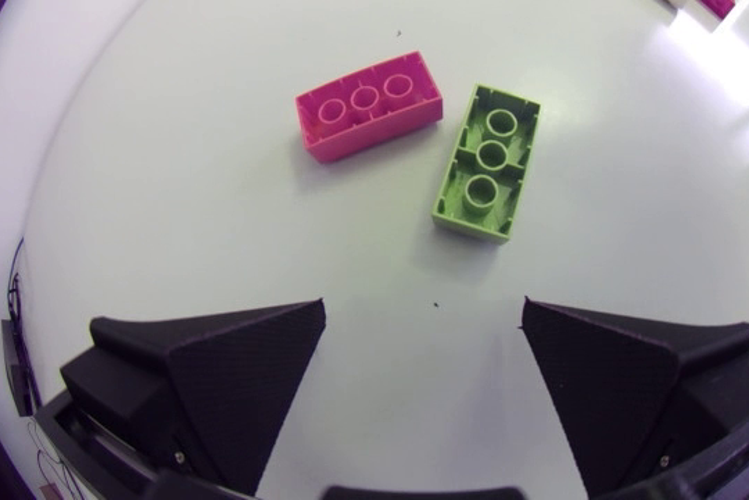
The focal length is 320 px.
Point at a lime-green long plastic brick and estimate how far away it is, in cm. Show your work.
Location: (477, 202)
Opposite edges: (454, 152), (525, 176)
Apparent span = √((525 − 454)² + (176 − 152)²) = 75 px
True span ≈ 3.1 cm
Distance = focal length × true span ÷ apparent span = 320 × 3.1 ÷ 75 = 13.2 cm
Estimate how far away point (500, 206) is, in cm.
12.8
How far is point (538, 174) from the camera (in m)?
0.141
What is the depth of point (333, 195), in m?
0.147
